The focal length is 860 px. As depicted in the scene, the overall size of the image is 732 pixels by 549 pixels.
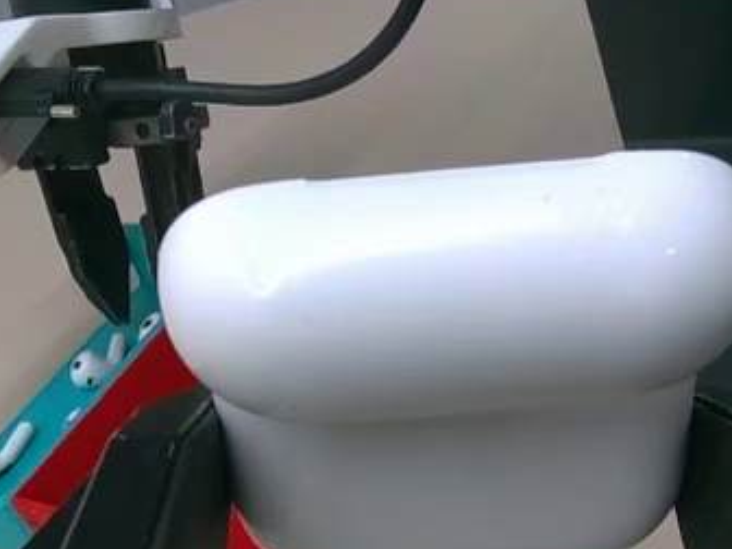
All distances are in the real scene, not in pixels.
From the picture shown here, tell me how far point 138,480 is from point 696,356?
5.0 centimetres

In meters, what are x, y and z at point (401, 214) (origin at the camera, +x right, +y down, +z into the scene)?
(0.003, -0.005, 0.073)

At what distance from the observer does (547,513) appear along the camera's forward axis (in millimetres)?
87

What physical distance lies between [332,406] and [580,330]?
0.02m

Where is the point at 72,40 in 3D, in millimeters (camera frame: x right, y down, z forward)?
(-91, -73, 278)

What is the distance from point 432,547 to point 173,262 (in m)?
0.04

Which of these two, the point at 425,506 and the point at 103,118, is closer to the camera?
the point at 425,506

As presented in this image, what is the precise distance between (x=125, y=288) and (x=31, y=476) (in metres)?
0.10

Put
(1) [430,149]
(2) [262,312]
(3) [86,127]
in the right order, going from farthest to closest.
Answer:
(1) [430,149] > (3) [86,127] > (2) [262,312]

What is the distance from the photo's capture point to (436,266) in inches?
2.79

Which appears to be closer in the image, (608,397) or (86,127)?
(608,397)

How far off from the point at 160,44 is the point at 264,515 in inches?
9.98

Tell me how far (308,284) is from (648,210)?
0.094 ft

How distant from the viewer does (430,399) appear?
2.93 inches

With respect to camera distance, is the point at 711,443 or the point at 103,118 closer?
the point at 711,443

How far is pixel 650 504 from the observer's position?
0.09 metres

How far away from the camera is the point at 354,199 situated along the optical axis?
0.07 m

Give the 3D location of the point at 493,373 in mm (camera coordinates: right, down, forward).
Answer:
(11, 8, 73)

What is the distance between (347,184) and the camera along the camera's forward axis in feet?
0.26

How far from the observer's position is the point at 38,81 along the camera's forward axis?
0.25m

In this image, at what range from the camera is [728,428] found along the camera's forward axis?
0.272 feet

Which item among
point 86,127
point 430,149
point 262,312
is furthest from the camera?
point 430,149

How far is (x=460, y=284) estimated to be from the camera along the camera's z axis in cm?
7.1
